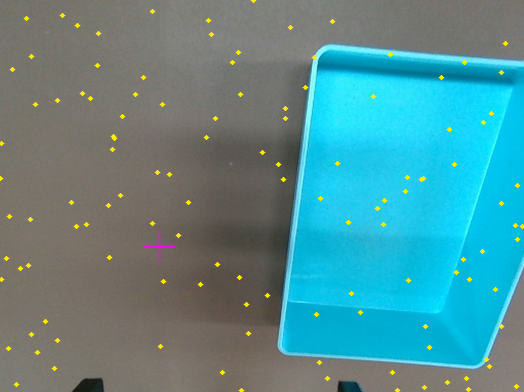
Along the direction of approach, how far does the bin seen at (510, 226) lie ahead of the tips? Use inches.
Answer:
10.1 inches.
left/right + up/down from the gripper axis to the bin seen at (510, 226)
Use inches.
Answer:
Right 11.3 inches and up 2.0 inches.
